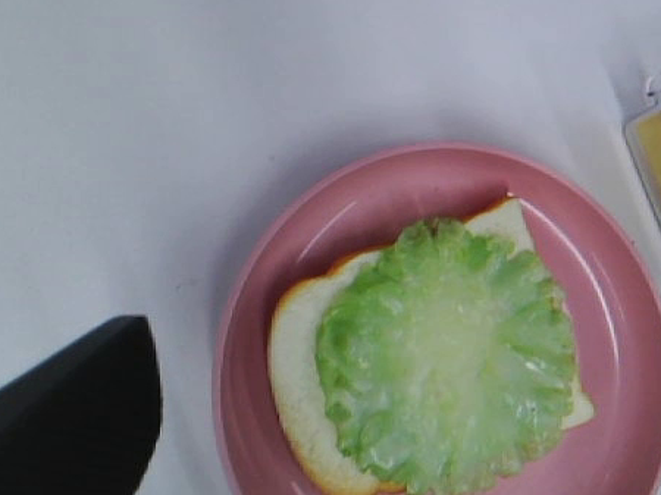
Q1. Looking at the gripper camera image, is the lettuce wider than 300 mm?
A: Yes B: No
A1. B: No

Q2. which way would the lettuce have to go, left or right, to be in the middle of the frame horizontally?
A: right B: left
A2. B: left

